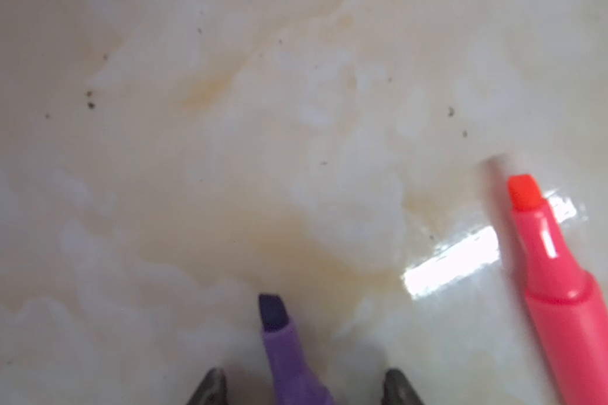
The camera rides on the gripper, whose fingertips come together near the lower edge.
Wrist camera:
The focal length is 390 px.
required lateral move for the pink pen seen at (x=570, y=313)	Right
